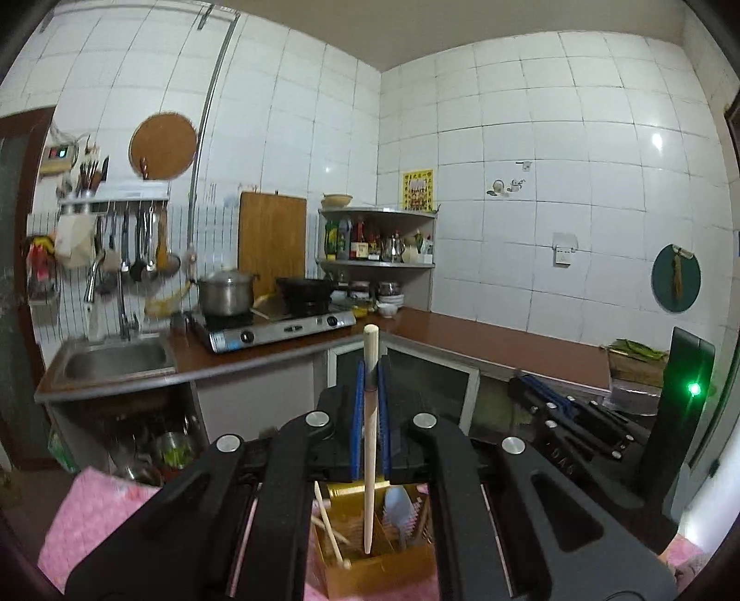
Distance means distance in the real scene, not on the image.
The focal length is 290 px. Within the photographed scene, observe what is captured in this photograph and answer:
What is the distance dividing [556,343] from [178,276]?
1916 mm

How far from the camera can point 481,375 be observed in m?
1.063

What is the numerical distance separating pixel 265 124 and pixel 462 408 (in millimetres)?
1805

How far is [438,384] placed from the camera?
1216mm

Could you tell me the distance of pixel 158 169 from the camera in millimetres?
977

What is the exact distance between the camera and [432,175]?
1.762 m

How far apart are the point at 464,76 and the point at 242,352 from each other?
2.103 metres

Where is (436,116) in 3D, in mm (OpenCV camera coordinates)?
(462, -1240, 1664)

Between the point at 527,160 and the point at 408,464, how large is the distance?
1.729 meters

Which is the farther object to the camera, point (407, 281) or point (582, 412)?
point (407, 281)

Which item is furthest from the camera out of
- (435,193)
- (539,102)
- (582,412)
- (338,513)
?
(435,193)

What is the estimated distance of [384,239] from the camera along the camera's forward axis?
1.760 m

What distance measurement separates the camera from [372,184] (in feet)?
6.781

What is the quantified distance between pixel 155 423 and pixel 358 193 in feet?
6.228

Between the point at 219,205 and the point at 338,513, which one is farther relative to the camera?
the point at 219,205

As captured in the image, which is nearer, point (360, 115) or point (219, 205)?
point (219, 205)

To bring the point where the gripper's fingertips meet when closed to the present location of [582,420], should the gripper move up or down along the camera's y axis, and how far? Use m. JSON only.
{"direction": "down", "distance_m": 0.059}

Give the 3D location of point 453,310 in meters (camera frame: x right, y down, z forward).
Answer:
(0.532, 0.099, 1.761)

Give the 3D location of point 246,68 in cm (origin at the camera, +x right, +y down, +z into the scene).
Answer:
(-72.1, -132.8, 115.8)

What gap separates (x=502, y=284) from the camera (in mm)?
1524

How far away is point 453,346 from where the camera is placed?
120.7 cm

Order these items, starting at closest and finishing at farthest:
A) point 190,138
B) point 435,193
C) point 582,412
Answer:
point 582,412 → point 190,138 → point 435,193

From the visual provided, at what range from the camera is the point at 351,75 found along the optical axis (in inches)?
67.57

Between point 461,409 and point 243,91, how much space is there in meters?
2.000

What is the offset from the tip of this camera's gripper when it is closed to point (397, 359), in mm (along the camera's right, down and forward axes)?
(134, 281, 1238)

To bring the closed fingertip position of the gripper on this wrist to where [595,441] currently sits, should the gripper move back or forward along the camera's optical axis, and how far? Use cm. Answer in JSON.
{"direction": "back", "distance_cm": 2.2}

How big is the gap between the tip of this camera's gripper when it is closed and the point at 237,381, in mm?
1010
